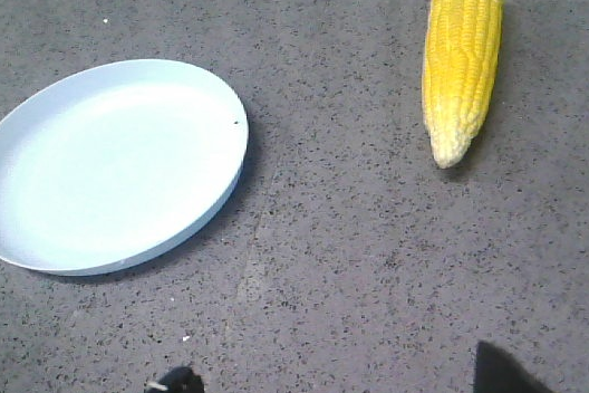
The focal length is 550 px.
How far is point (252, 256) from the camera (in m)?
0.33
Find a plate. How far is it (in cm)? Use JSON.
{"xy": [113, 162], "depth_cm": 37.8}
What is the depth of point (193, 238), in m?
0.34
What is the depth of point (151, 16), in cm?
48.2
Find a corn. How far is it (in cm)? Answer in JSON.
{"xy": [460, 67], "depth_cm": 34.3}
